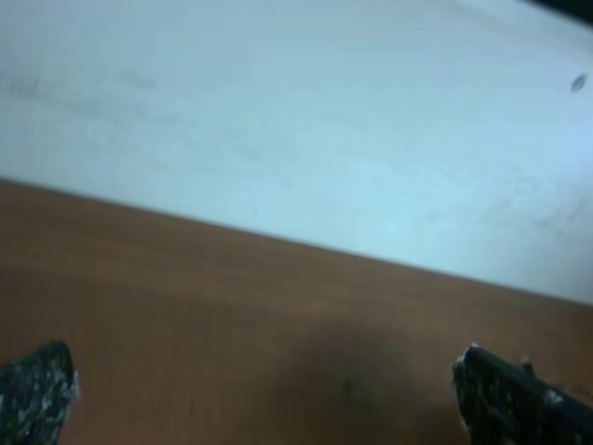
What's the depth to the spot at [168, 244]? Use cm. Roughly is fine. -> 51cm, roughly.
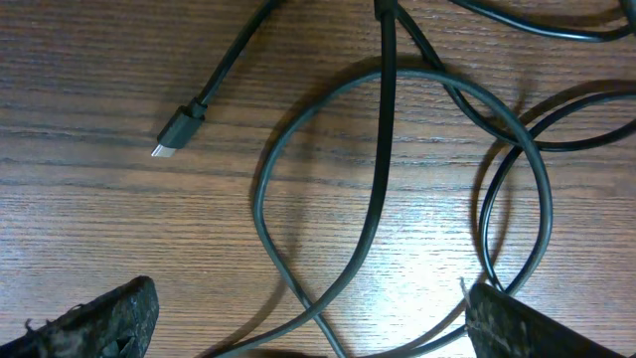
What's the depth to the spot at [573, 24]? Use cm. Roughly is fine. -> 12cm, roughly.
